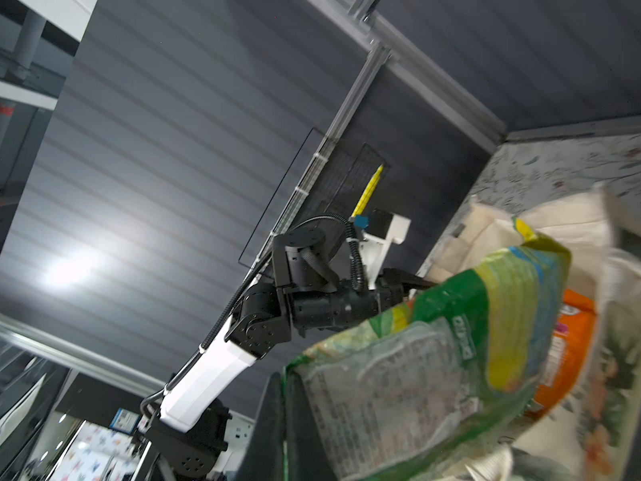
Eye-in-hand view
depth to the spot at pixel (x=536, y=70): 54cm.
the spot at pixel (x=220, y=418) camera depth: 45cm.
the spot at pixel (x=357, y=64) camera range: 65cm.
